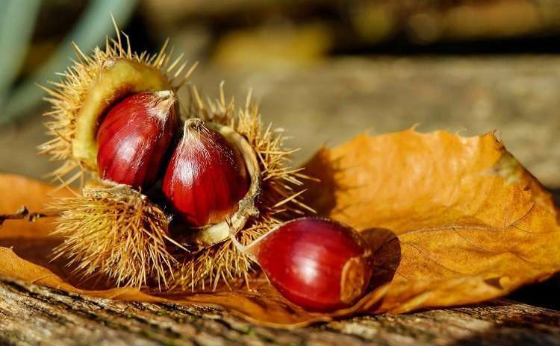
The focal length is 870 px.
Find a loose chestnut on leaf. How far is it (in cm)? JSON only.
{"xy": [314, 262], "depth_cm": 20.3}
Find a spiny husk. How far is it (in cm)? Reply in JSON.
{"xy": [267, 203], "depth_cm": 23.7}
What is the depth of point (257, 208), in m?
0.230
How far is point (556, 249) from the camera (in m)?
0.206
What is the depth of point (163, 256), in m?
0.218
